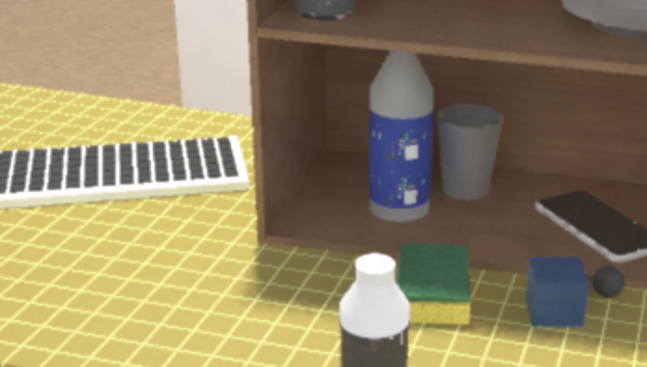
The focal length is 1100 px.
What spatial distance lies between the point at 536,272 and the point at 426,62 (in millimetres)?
364

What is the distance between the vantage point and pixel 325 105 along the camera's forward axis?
132.4cm

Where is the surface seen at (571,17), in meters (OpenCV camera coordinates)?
(0.250, -0.169, 1.096)

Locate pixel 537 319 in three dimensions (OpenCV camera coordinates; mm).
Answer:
(197, 125, 992)

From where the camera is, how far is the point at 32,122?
57.20 inches

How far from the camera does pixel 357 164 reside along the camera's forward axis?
130.8 centimetres

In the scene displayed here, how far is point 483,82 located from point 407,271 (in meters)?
0.318

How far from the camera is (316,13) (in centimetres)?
107.1

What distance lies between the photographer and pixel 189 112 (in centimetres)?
148.2

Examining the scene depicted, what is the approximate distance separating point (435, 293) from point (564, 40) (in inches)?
10.67

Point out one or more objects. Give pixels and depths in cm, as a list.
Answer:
- keyboard (103, 174): 126.8 cm
- phone (601, 226): 114.2 cm
- cup (468, 148): 118.5 cm
- cube (556, 293): 97.9 cm

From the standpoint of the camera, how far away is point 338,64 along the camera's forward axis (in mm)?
1301

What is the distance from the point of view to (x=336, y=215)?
1.190 meters

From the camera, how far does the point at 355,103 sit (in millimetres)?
1316

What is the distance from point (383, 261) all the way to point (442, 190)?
0.398m
